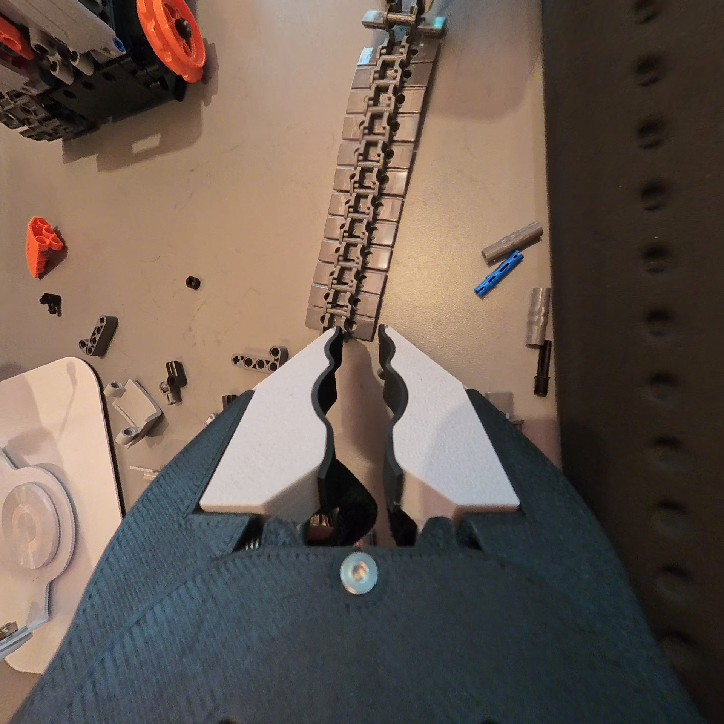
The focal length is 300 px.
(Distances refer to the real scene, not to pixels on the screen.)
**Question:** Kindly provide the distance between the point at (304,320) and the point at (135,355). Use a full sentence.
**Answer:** Taking depth into account, the point at (304,320) and the point at (135,355) are 12.8 centimetres apart.

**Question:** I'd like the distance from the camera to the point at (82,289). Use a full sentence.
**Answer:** The distance from the camera to the point at (82,289) is 22.0 centimetres.

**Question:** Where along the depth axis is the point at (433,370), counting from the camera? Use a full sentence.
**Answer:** Looking through the camera, the point at (433,370) is about 10.3 centimetres away.

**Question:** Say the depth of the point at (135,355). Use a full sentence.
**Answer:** The estimated depth of the point at (135,355) from the camera is 20.5 centimetres.

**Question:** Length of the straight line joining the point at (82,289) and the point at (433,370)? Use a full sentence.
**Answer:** Measured in 3D, the distance from the point at (82,289) to the point at (433,370) is 26.1 centimetres.

